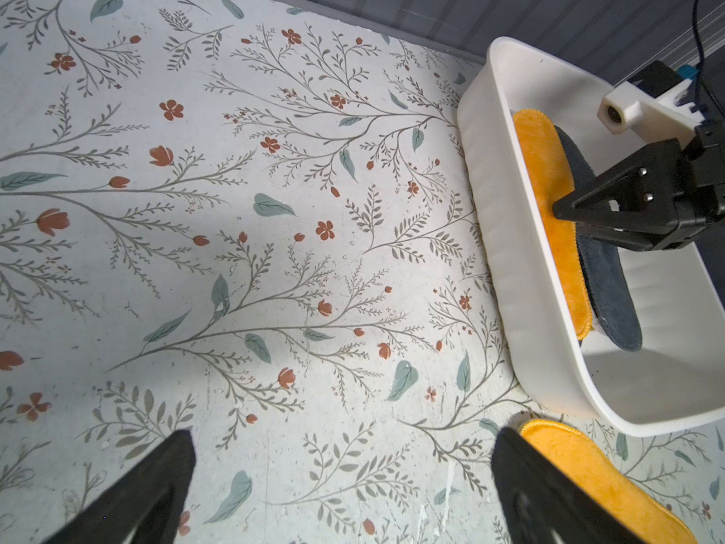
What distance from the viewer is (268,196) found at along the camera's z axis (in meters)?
0.235

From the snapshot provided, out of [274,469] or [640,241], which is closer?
[274,469]

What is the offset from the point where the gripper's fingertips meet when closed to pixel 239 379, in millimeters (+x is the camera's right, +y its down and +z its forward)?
(-72, 13, 93)

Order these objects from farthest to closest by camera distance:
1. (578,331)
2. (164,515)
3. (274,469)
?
1. (578,331)
2. (274,469)
3. (164,515)

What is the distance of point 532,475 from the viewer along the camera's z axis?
7.9cm

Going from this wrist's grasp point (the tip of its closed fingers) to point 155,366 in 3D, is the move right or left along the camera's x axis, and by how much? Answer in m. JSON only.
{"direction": "left", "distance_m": 0.116}

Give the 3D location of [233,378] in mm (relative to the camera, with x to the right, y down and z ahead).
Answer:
(-82, 63, 187)

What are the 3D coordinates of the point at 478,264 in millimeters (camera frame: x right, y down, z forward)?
(113, -7, 312)

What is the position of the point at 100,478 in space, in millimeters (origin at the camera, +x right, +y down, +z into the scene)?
(-135, 99, 147)

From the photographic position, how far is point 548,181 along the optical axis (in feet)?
1.077

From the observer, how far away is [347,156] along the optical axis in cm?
28.2

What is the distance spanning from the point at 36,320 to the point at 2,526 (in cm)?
8.9

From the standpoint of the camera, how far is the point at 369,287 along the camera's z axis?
0.250 metres

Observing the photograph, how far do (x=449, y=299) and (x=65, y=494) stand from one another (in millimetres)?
277

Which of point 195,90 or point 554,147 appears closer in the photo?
point 195,90

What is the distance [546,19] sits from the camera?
448mm

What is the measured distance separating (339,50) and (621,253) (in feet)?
1.315

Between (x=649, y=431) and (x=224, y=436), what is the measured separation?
285mm

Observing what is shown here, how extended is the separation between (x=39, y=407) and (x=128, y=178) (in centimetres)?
13.3

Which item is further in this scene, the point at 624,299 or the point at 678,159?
the point at 624,299

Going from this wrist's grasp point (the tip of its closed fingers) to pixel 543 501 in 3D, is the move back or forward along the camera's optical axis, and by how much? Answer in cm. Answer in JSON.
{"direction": "back", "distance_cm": 2.0}

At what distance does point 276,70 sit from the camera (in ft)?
0.906

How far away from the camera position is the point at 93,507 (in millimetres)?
61

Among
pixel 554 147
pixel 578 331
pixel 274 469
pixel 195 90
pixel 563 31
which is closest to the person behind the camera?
pixel 274 469

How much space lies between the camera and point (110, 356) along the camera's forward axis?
6.43 inches

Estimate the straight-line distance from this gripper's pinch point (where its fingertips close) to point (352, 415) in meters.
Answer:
0.126

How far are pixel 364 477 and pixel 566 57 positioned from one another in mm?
639
